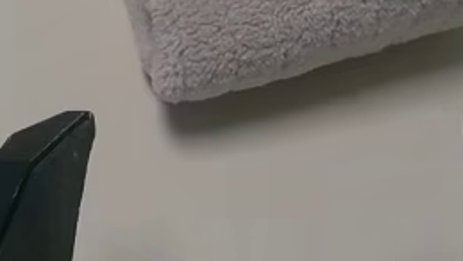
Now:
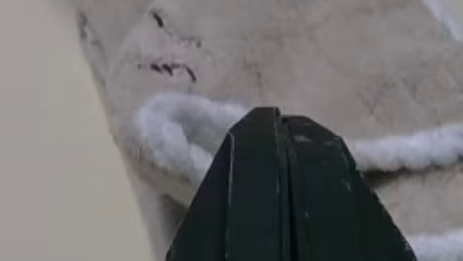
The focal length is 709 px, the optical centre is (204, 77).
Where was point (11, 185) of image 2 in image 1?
out of view
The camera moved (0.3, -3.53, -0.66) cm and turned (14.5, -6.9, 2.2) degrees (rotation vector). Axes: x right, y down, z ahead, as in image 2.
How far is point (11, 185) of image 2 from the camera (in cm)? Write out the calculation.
Same point in image 1: out of view, so can't triangulate
Depth ≈ 22.9 cm
